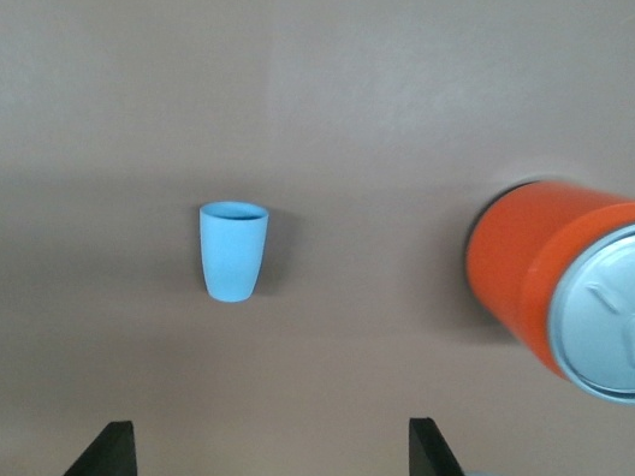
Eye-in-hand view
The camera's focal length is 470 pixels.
Query: If you extend the line from the light-blue cup through the grey pull-tab lid beyond the grey pull-tab lid, does it keep heading left or right horizontally?
A) right B) left
Result: A)
Query: Coming at the light-blue cup from the side opposite the gripper: is that from the right or left in the image?
A) left B) right
Result: A)
Query: If the gripper needs to reach the grey pull-tab lid, does it go left or right from the camera's viewpoint?
A) right B) left
Result: A)
